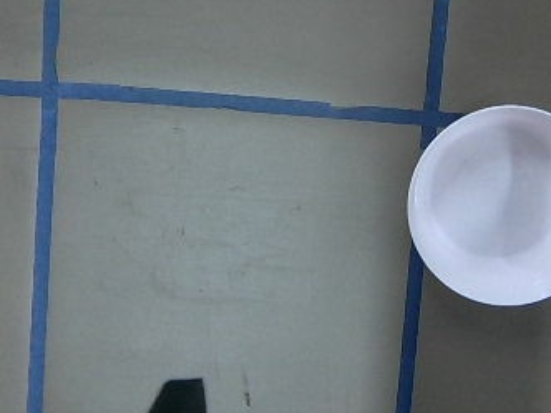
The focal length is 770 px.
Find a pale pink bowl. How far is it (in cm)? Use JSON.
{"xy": [511, 206], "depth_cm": 49.9}
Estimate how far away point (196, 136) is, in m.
0.494
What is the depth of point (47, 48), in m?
0.487
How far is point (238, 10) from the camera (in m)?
0.486
